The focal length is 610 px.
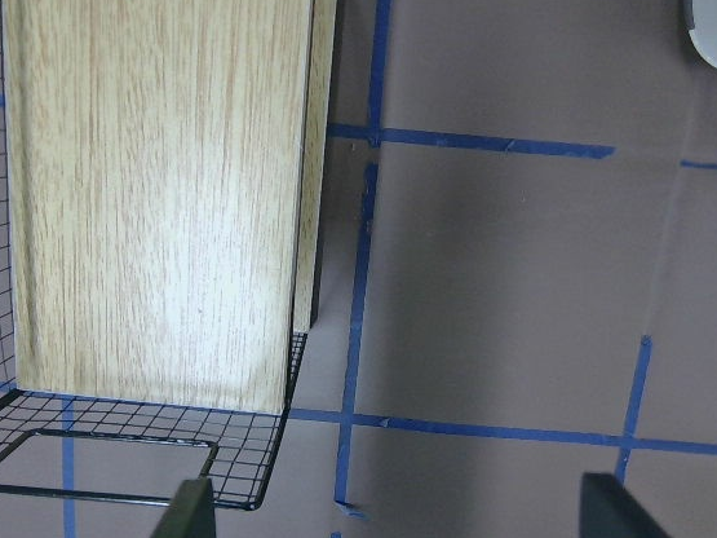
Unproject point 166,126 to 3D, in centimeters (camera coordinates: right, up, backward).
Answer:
(-10.1, 7.5, -31.7)

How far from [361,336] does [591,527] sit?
14.88 inches

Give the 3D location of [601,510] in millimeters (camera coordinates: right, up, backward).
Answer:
(53, -53, -132)

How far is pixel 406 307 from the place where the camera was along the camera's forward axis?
0.503 m

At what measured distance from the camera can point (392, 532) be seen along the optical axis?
569 millimetres

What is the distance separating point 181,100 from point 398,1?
198mm

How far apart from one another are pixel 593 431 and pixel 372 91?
13.76 inches

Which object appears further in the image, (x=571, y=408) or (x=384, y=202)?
(x=571, y=408)

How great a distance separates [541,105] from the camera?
45.3 centimetres

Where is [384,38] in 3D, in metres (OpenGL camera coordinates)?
(0.019, 0.168, -0.440)

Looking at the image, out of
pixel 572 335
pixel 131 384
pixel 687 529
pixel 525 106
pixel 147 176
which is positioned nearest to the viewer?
pixel 147 176

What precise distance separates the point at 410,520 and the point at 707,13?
1.577 feet

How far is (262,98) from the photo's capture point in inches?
13.37

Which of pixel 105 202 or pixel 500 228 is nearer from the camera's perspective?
pixel 105 202

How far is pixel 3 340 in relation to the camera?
51.3cm

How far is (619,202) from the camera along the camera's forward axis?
0.474 metres

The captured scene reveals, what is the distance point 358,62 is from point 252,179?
0.490ft

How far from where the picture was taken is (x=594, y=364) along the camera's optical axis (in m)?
0.517

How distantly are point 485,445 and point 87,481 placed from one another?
365 mm

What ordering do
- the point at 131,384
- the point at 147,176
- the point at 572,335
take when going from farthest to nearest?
the point at 572,335, the point at 131,384, the point at 147,176

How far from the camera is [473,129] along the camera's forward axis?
45.9 cm

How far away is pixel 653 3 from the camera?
430 mm

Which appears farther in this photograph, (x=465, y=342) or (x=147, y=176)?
(x=465, y=342)
